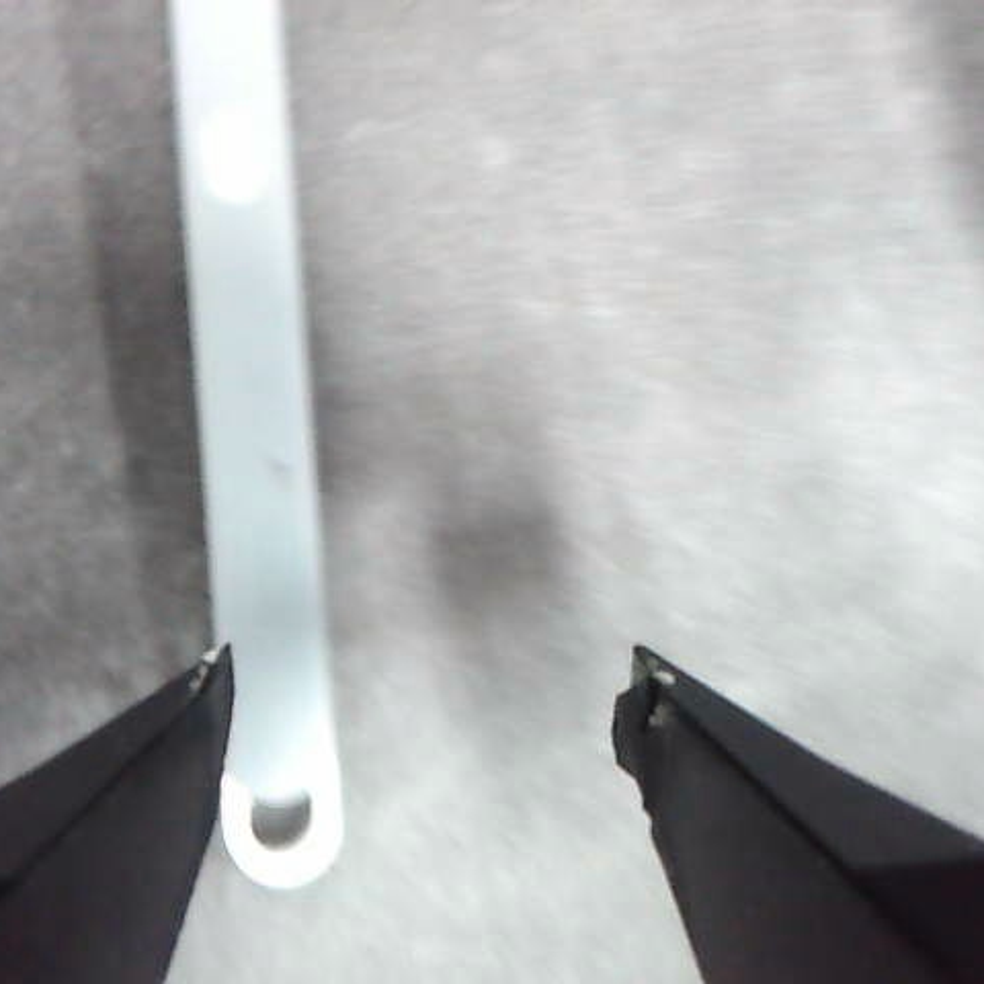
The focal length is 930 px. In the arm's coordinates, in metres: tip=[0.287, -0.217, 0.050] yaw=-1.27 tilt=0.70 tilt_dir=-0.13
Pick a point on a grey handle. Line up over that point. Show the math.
Grey handle: pixel (255, 408)
Going straight down, the gripper lands at: (359, 696)
Gap right in the image ≈ -0.022 m
Gap up in the image ≈ 0.051 m
Image right, in the arm's axes = (cos(yaw), sin(yaw)) = (cos(-1.27), sin(-1.27)) = (0.296, -0.955)
Image up, in the arm's axes = (-sin(yaw), cos(yaw)) = (0.955, 0.296)
Move = gap right * image right + gap up * image up = -0.022 * (0.296, -0.955) + 0.051 * (0.955, 0.296) = (0.042, 0.036) m
Target = tip + move = (0.287, -0.217) + (0.042, 0.036) = (0.329, -0.181) m
Length of the move = sqrt(0.042^2 + 0.036^2) = 0.055 m
Lined up before the move (within 0.02 m)? 0.055 >= 0.02, so no
